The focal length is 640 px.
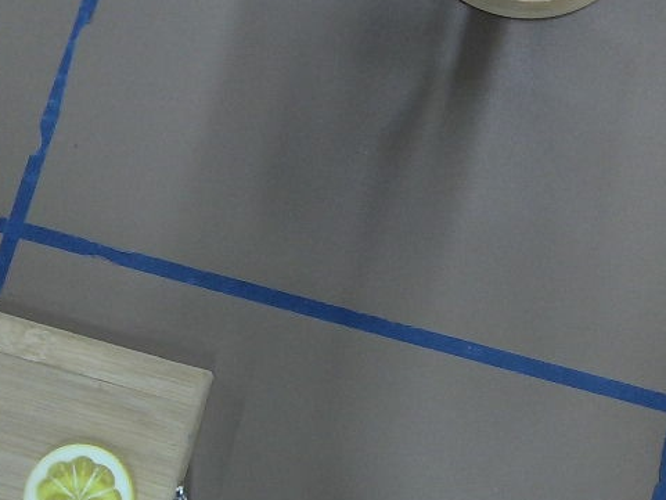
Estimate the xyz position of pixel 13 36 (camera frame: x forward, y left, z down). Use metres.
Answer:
(0.398, 0.196, -0.131)

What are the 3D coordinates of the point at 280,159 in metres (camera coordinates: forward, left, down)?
(0.381, 0.031, -0.054)

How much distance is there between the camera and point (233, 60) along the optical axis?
0.388 meters

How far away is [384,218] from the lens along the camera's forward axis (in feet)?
1.227

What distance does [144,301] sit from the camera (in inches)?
14.84

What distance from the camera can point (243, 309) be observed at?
1.225 ft

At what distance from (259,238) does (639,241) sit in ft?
0.724

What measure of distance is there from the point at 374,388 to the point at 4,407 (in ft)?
0.668

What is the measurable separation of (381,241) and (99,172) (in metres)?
0.173

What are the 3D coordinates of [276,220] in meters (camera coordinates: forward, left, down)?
(0.378, 0.033, -0.017)

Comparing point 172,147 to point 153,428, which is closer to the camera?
point 153,428

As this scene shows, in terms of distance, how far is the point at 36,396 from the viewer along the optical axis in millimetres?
359

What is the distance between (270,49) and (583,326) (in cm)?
24.6

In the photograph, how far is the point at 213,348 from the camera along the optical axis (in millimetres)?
372

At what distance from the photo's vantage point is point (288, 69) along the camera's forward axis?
15.20 inches

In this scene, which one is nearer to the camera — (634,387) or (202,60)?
(634,387)

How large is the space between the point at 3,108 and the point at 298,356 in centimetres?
23.3

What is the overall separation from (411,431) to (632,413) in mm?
124

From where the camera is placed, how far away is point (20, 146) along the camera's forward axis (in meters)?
0.391

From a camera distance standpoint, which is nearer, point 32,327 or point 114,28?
point 32,327

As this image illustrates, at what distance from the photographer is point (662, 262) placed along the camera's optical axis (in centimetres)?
36.3
